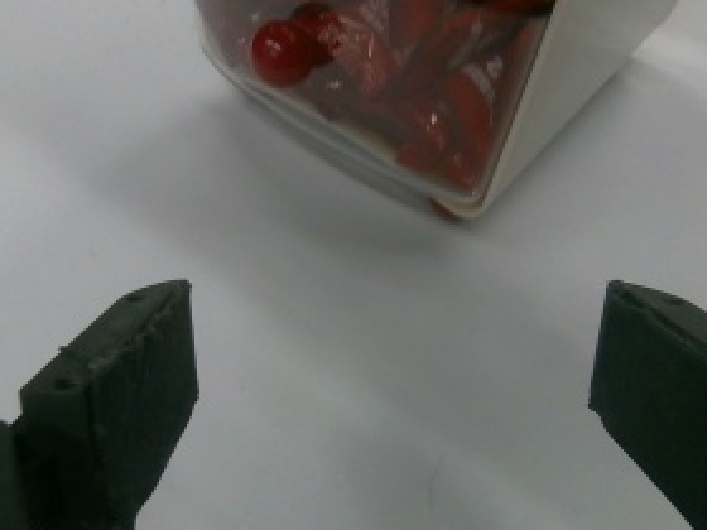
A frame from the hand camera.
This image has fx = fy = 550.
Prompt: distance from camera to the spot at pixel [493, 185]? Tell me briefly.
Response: 154mm.

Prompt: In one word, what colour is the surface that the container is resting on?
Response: White

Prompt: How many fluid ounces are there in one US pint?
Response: There are 16 US fluid ounces in one US pint.

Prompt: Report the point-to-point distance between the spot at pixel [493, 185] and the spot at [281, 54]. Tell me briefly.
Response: The distance is about 67mm.

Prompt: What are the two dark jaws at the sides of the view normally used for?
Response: Gripping objects

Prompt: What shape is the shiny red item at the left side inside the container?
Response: Round, like a ball

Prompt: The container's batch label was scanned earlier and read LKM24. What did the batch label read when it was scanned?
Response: The batch label read LKM24.

